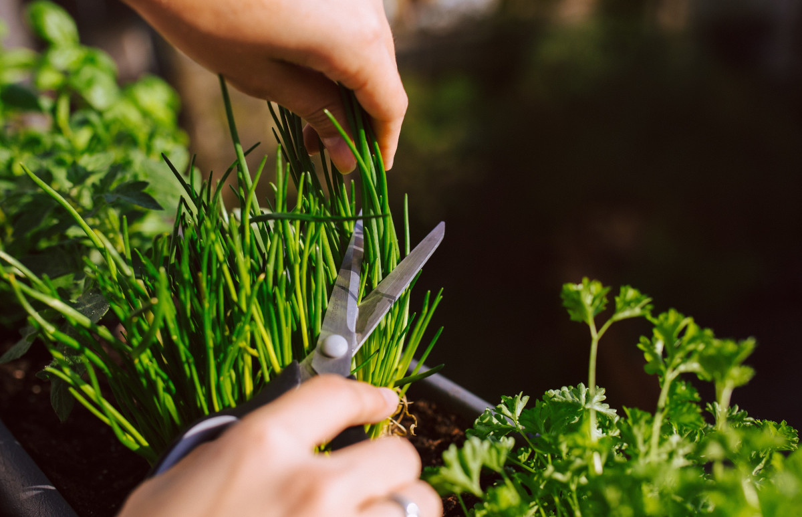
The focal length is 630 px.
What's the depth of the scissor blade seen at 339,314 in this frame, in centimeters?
About 28.6 centimeters
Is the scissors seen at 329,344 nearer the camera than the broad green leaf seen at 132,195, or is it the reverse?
The scissors
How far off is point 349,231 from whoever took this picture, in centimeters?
About 31.4 centimeters
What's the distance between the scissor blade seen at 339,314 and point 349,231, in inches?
About 1.9 inches
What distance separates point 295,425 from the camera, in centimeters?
About 20.7 centimeters
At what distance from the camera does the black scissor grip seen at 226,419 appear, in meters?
About 0.234 meters
